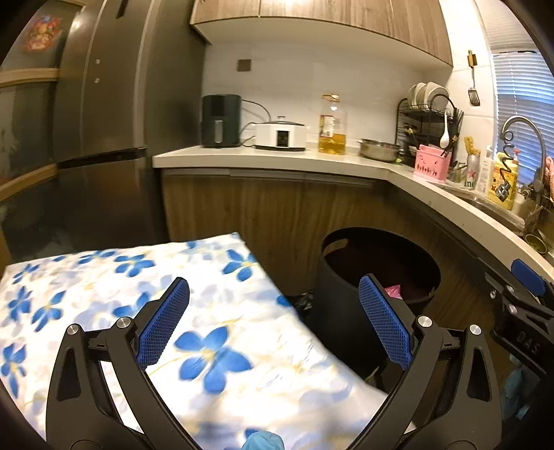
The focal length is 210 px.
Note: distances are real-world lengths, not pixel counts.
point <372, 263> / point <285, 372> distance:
32 centimetres.
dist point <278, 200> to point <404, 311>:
78 centimetres.
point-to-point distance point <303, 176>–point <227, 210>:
34 centimetres.
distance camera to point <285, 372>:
20 centimetres.
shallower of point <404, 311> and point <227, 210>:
Point <404, 311>.
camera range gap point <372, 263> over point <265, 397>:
26 centimetres.
